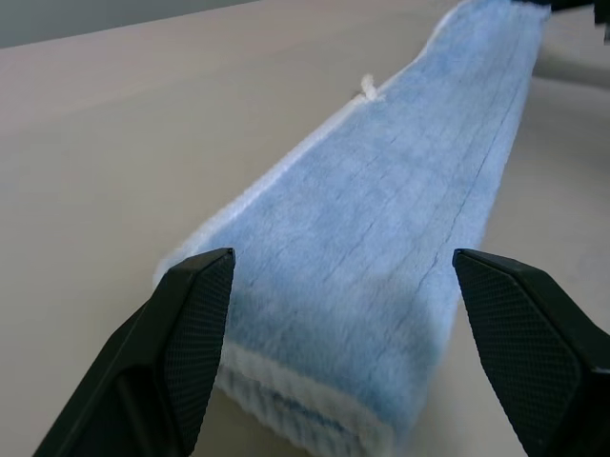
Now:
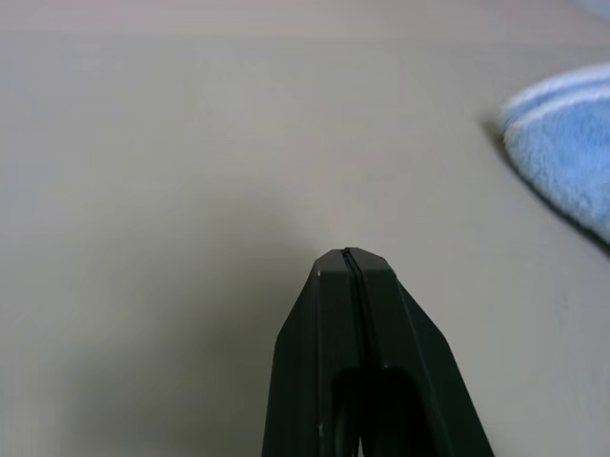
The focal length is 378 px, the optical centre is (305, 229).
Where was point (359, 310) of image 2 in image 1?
on the gripper
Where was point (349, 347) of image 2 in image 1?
on the gripper
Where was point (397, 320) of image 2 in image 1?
on the gripper
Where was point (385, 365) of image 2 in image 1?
on the gripper
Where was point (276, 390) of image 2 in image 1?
on the gripper
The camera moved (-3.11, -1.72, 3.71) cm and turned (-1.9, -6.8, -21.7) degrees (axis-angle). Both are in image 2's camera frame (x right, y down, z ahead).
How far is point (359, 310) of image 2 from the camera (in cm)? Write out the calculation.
Match in image 1: it moves with the camera, so can't triangulate
Estimated depth ≈ 6.7 cm
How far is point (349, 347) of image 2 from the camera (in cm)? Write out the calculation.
Match in image 1: it moves with the camera, so can't triangulate
Estimated depth ≈ 6.0 cm
